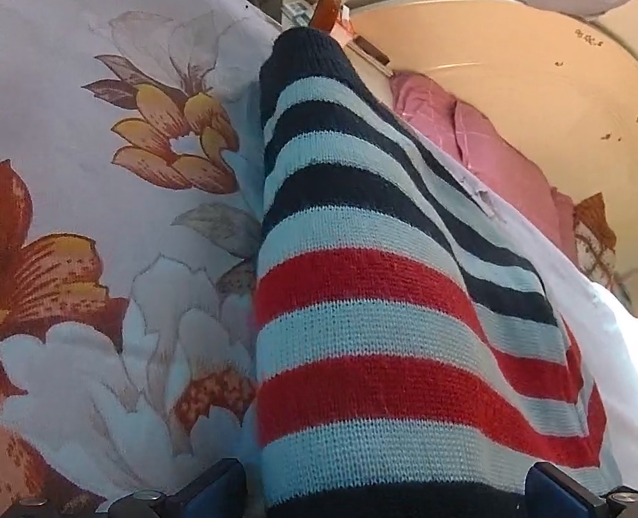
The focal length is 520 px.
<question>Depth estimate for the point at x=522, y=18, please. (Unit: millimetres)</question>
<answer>1451 millimetres</answer>
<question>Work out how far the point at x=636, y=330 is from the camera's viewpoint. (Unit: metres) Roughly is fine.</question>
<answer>0.67 metres</answer>
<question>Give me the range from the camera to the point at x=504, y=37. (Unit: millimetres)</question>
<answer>1515 millimetres</answer>
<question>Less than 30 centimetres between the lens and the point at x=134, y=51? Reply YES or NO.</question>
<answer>YES</answer>
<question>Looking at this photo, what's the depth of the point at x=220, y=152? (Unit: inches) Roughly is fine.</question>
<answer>8 inches</answer>
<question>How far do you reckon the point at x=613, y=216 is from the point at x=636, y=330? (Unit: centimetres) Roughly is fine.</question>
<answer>185 centimetres</answer>
